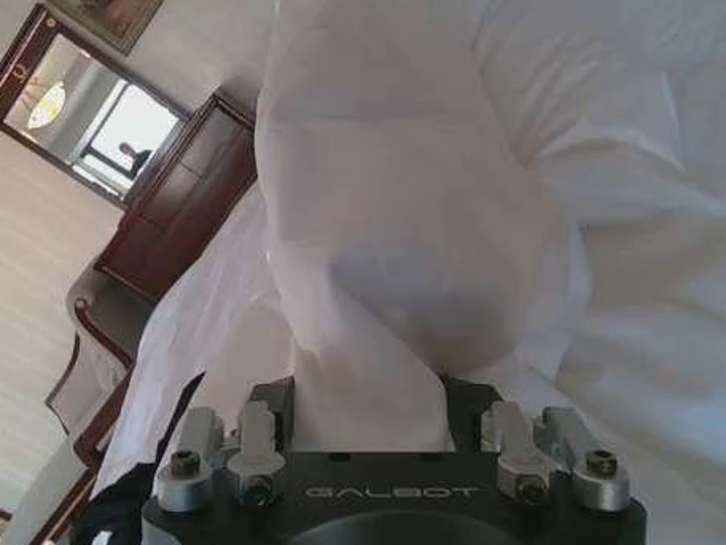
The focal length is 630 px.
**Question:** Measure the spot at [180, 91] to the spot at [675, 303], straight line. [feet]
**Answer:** 11.6 feet

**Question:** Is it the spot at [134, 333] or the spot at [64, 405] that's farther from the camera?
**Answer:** The spot at [64, 405]

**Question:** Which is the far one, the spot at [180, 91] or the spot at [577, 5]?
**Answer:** The spot at [180, 91]

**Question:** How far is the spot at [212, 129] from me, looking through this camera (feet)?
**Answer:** 10.4 feet

